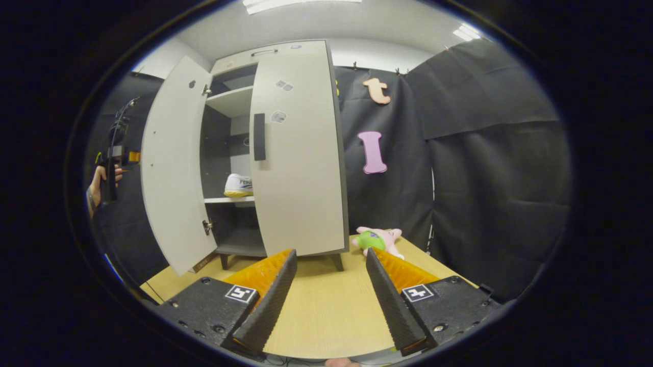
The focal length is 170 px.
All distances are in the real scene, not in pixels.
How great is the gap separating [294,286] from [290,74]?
0.79 m

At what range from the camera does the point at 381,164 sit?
3.307 ft

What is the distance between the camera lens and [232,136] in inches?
26.96

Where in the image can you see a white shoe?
(238, 185)

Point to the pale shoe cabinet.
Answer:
(270, 51)

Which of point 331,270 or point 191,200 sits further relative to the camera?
point 331,270

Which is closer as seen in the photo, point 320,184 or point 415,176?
point 320,184

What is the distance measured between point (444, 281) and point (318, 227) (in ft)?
1.46

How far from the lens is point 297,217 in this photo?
467 mm

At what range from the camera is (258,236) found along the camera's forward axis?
583 mm

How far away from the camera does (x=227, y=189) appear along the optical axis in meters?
0.44

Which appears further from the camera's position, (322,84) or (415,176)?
(415,176)

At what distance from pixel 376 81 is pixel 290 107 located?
1.00m

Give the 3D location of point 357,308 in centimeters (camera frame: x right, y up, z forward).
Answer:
(8.1, -36.6, 31.5)

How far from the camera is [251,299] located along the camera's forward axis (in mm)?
58

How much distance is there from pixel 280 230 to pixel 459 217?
1.05 metres

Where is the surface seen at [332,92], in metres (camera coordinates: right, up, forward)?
(0.016, 0.356, 0.452)

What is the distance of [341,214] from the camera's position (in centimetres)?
50.9

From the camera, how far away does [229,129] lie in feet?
2.22
